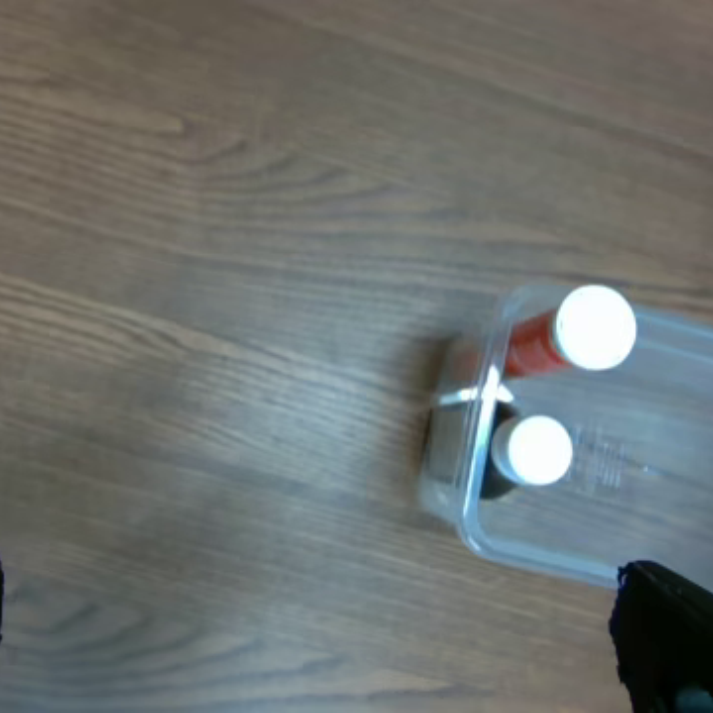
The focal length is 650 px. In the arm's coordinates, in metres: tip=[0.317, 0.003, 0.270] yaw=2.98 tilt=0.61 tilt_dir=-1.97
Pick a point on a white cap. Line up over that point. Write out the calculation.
White cap: at (529, 438)
Where the gripper would land: (223, 481)
Error right in the picture ≈ 0.126 m
Error up in the picture ≈ 0.024 m
Picture right, in the arm's axes = (cos(yaw), sin(yaw)) = (cos(2.98), sin(2.98)) = (-0.987, 0.161)
Picture up, in the arm's axes = (-sin(yaw), cos(yaw)) = (-0.161, -0.987)
Move = error right * picture right + error up * picture up = 0.126 * (-0.987, 0.161) + 0.024 * (-0.161, -0.987) = (-0.128, -0.003) m
Target = tip + move = (0.317, 0.003) + (-0.128, -0.003) = (0.189, 0.000) m
Distance to move = sqrt((-0.128)^2 + (-0.003)^2) = 0.128 m
Lined up before the move (within 0.02 m)? 0.128 >= 0.02, so no
